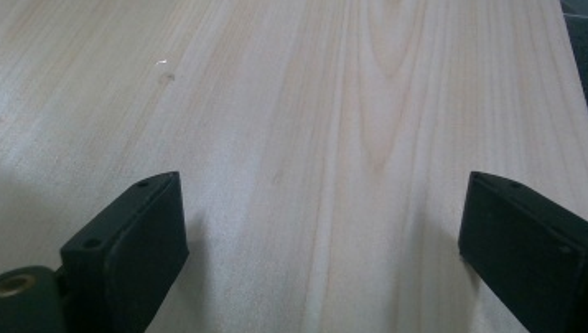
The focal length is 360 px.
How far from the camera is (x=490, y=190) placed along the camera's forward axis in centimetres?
7.5

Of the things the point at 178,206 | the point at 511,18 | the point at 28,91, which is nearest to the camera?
the point at 178,206

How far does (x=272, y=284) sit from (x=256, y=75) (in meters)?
0.08

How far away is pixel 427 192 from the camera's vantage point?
0.11 metres

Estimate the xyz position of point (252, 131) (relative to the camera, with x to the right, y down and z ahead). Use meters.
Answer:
(-0.014, -0.012, 0.123)

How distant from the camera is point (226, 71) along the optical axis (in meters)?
0.14

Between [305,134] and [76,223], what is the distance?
76 millimetres

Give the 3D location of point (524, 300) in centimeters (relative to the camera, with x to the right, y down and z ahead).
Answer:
(4.2, 2.5, 6.6)

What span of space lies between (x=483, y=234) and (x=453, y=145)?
52mm

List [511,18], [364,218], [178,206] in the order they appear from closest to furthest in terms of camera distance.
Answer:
[178,206] → [364,218] → [511,18]

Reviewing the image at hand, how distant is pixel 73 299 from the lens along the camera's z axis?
0.06 m

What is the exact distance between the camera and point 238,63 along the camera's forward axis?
0.454 feet

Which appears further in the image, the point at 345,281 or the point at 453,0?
the point at 453,0

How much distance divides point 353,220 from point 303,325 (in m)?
0.03

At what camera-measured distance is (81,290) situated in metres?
0.06

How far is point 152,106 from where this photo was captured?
127 millimetres

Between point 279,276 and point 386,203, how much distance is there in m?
0.04

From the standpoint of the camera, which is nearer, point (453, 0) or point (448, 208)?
point (448, 208)

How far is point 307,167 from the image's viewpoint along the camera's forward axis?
11.6cm

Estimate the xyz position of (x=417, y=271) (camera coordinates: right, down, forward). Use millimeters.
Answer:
(35, 29, 101)

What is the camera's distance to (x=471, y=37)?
14.9cm

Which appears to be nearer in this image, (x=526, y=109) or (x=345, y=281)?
(x=345, y=281)

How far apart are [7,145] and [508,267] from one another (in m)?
0.15
